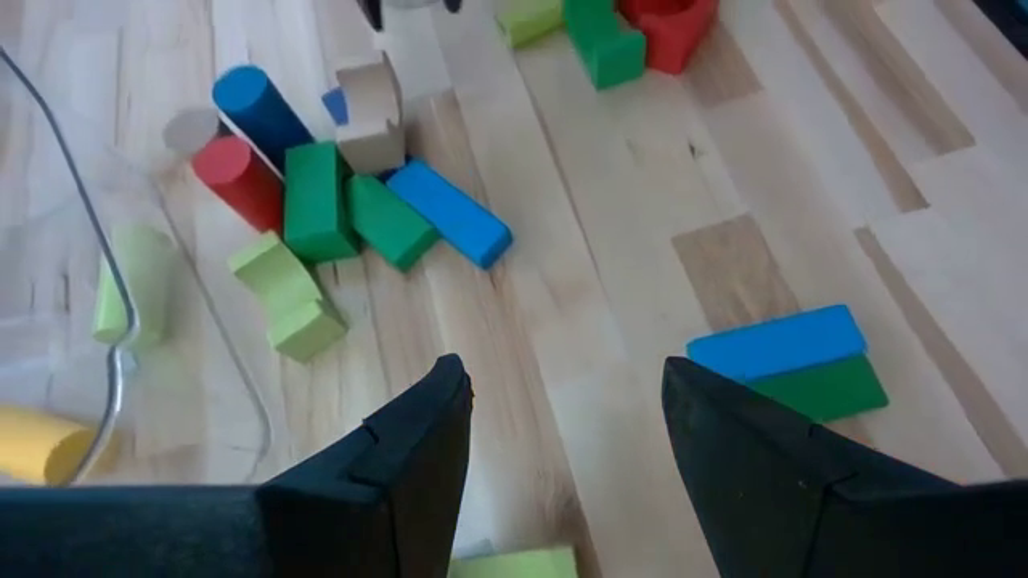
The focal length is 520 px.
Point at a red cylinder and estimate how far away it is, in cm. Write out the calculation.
Location: (233, 170)
Edge pixels: (229, 204), (266, 164)
Size in the image = sqrt((266 - 229)^2 + (204 - 164)^2) = 54 px
Real size: about 2.8 cm
Depth = focal length * real size / size in the image = 520 * 2.8 / 54 = 27.0 cm
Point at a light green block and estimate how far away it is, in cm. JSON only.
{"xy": [140, 246], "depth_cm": 31.6}
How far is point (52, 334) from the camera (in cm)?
29.9
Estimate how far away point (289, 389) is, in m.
0.27
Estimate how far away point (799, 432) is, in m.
0.07
